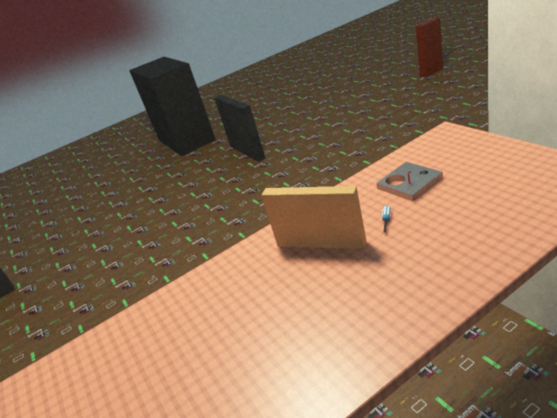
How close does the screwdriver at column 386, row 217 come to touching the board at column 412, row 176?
2.2in

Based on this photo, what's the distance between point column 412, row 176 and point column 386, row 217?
6.5in

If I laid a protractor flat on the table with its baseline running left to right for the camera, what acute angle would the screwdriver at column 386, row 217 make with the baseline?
75 degrees

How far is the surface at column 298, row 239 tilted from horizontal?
90 degrees

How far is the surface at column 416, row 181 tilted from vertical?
90 degrees

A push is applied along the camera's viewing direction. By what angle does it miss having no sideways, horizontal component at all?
58 degrees

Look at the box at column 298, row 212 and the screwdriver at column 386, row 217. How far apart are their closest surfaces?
1.6in

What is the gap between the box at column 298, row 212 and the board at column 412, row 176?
6.6in

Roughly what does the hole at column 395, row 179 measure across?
1.9in

